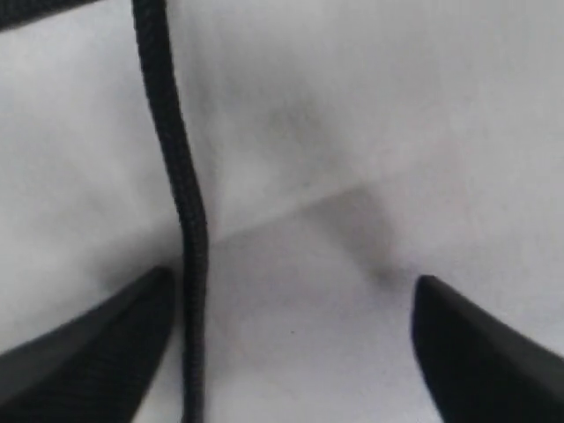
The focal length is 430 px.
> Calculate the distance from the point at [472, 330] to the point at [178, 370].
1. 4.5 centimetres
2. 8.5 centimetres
2
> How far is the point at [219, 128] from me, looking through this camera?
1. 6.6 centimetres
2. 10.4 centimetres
2
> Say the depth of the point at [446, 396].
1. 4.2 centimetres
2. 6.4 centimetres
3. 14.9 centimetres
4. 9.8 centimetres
4
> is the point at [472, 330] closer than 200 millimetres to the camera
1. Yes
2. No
1
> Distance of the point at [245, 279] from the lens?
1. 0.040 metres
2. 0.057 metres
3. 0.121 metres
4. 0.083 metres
3
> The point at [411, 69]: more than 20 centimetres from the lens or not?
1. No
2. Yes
1
